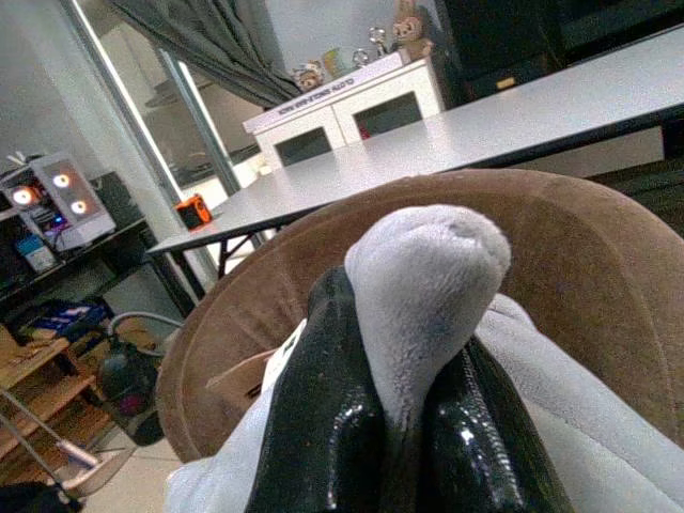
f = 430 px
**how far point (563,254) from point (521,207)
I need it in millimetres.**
~103 millimetres

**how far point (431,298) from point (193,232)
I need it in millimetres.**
~1218 millimetres

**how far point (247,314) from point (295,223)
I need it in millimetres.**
~203 millimetres

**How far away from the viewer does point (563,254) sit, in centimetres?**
~51.5 centimetres

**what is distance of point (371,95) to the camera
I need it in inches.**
~55.9 inches

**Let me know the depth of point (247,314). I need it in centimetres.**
~78.3 centimetres

